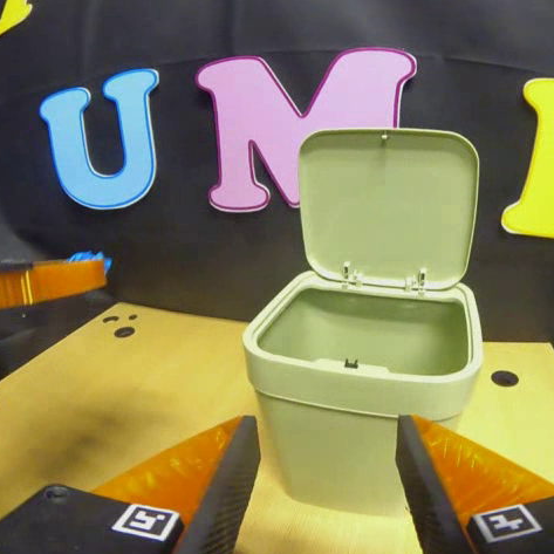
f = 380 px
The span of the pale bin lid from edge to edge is 190 mm.
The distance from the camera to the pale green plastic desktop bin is 492 mm.
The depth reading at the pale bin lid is 376 mm.
